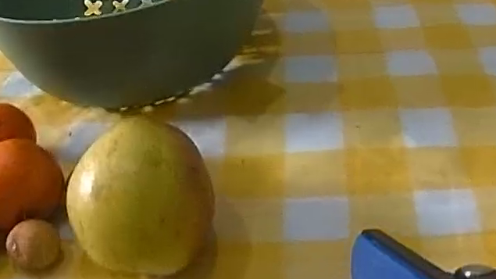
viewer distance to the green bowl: 28 centimeters
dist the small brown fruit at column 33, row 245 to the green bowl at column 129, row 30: 11 centimeters
